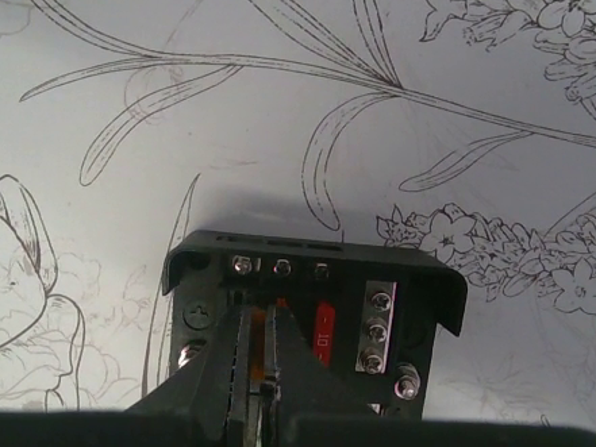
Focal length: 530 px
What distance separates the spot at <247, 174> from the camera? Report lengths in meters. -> About 0.181 meters.
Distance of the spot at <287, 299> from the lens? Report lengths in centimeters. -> About 16.0 centimeters.
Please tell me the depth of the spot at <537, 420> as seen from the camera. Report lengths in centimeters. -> About 19.9 centimeters.
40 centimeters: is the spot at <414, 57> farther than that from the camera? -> No.
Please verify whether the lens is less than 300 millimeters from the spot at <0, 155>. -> Yes.
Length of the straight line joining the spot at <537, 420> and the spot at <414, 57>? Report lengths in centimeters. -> About 13.9 centimeters.
